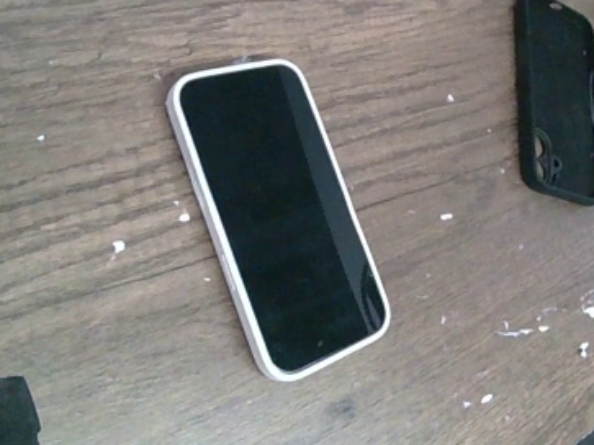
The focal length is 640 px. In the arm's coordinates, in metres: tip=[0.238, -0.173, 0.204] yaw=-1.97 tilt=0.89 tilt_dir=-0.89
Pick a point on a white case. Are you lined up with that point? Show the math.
White case: at (225, 254)
Spot straight below the gripper: (85, 402)
Error right in the image ~ 0.052 m
Error up in the image ~ 0.063 m
Image right, in the arm's axes = (cos(yaw), sin(yaw)) = (cos(-1.97), sin(-1.97)) = (-0.389, -0.921)
Image up, in the arm's axes = (-sin(yaw), cos(yaw)) = (0.921, -0.389)
Move = error right * image right + error up * image up = 0.052 * (-0.389, -0.921) + 0.063 * (0.921, -0.389) = (0.038, -0.072) m
Goal = tip + move = (0.238, -0.173) + (0.038, -0.072) = (0.276, -0.245) m
Length of the move = sqrt(0.038**2 + (-0.072)**2) = 0.081 m
Lined up (within 0.02 m)? 0.081 >= 0.02, so no
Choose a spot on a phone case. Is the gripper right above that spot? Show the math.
Phone case: at (563, 148)
Spot straight below the gripper: (85, 402)
Error right in the image ~ 0.297 m
Error up in the image ~ 0.162 m
Image right, in the arm's axes = (cos(yaw), sin(yaw)) = (cos(-1.97), sin(-1.97)) = (-0.389, -0.921)
Image up, in the arm's axes = (-sin(yaw), cos(yaw)) = (0.921, -0.389)
Move = error right * image right + error up * image up = 0.297 * (-0.389, -0.921) + 0.162 * (0.921, -0.389) = (0.034, -0.337) m
Goal = tip + move = (0.238, -0.173) + (0.034, -0.337) = (0.272, -0.510) m
Length of the move = sqrt(0.034**2 + (-0.337)**2) = 0.339 m
Lined up (within 0.02 m)? 0.339 >= 0.02, so no
